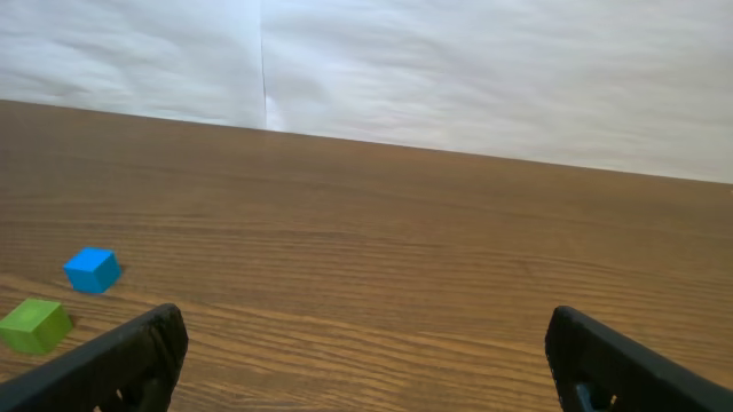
front-most of the pale wall at (481, 79), the point at (472, 338) ... The point at (472, 338)
the green cube at (33, 326) z-depth ... 25.4 centimeters
depth excess of the point at (541, 24) over the blue cube at (93, 271) ... 21.1 centimeters
depth difference (the point at (525, 243) farther than the point at (107, 345)) ... 35.3 centimeters
the point at (140, 74) z distance from camera ... 62.3 centimeters
depth of the point at (286, 151) ... 58.5 centimeters
